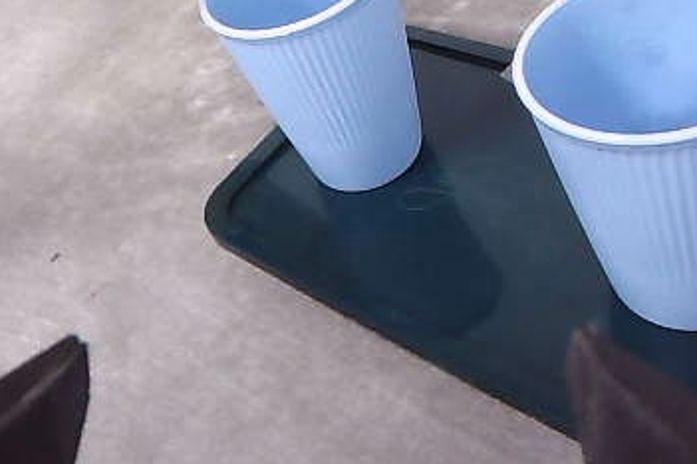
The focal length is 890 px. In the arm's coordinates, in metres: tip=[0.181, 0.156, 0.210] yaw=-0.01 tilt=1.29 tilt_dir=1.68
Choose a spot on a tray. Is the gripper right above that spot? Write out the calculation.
Tray: pixel (471, 272)
Where the gripper would land: below the image
Error right in the image ~ -0.007 m
Error up in the image ~ 0.171 m
Image right, in the arm's axes = (cos(yaw), sin(yaw)) = (cos(-0.01), sin(-0.01)) = (1.000, -0.010)
Image up, in the arm's axes = (-sin(yaw), cos(yaw)) = (0.010, 1.000)
Move = error right * image right + error up * image up = -0.007 * (1.000, -0.010) + 0.171 * (0.010, 1.000) = (-0.005, 0.171) m
New position = tip + move = (0.181, 0.156) + (-0.005, 0.171) = (0.176, 0.327) m
Length of the move = sqrt((-0.005)**2 + 0.171**2) = 0.171 m
Lined up (within 0.02 m)? 0.171 >= 0.02, so no
